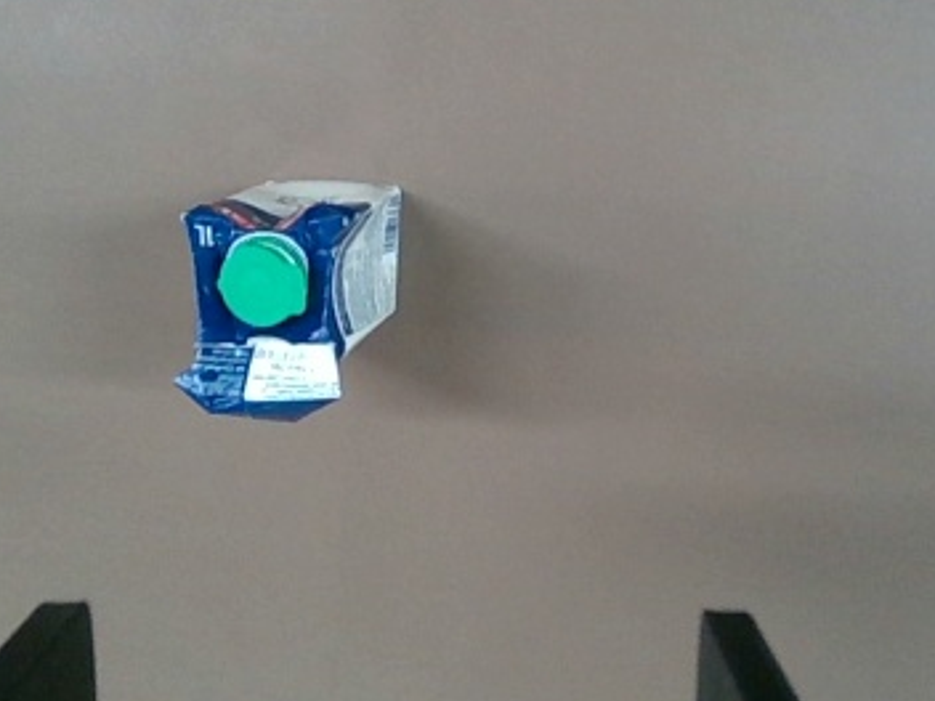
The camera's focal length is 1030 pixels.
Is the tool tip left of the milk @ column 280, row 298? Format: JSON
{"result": false}

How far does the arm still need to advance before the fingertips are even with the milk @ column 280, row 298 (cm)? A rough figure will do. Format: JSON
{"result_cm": 21}

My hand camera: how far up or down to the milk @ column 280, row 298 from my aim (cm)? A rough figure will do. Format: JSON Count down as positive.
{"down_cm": -2}

